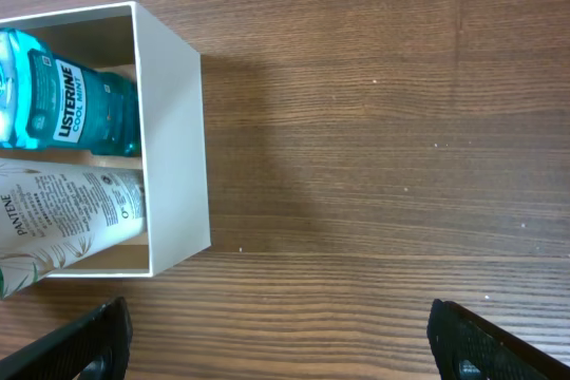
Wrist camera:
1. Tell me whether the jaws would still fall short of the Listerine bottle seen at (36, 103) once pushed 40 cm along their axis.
no
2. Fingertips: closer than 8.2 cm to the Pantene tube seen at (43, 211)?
no
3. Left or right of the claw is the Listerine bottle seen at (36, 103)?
left
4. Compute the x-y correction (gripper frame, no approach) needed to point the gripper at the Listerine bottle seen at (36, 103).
16.3 cm left, 3.0 cm up
